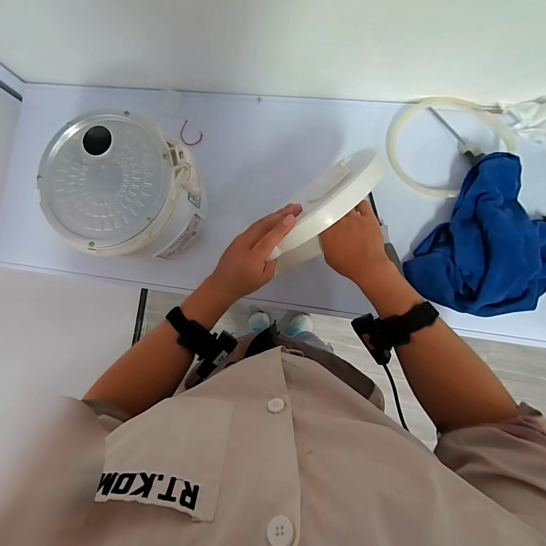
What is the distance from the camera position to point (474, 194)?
0.51 m

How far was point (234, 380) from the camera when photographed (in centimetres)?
31.9

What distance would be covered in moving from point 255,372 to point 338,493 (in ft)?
0.44

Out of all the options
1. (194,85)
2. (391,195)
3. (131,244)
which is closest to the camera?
(131,244)

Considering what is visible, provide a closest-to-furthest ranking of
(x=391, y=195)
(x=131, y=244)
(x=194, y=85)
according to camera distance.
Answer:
(x=131, y=244) < (x=391, y=195) < (x=194, y=85)

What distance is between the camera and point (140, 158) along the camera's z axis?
14.87 inches

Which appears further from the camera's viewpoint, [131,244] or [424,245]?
[424,245]

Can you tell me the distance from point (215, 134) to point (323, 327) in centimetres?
112.0

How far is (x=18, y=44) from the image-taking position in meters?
0.53

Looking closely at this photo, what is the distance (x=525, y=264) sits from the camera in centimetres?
49.1

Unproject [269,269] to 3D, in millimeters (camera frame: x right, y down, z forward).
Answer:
(-8, -7, 430)

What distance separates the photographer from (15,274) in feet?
2.32

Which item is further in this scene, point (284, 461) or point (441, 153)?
point (441, 153)

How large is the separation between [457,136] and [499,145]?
0.07 meters

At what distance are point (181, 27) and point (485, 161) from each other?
0.59 m

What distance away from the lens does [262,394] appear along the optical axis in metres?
0.30

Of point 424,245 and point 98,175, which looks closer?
point 98,175

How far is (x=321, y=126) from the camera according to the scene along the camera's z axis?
0.56 metres

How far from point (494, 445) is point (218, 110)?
631mm

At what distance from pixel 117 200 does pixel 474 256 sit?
1.745 feet

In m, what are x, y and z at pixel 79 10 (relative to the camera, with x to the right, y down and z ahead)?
(-0.376, -0.512, 0.524)

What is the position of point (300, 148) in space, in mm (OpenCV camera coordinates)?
(49, -238, 566)

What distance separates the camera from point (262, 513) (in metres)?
0.19
